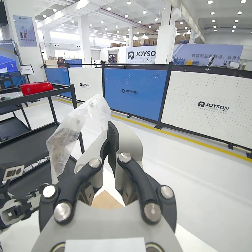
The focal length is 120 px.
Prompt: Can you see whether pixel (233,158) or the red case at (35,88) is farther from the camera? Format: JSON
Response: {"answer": "pixel (233,158)"}

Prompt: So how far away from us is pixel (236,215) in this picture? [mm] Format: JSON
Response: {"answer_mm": 1136}

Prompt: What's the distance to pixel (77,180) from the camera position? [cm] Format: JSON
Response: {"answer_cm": 7.0}

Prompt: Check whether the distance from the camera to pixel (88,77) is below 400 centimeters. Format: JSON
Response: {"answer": true}

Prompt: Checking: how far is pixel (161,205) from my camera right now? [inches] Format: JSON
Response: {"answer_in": 2.6}

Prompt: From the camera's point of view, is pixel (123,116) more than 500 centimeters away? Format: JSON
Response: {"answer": false}

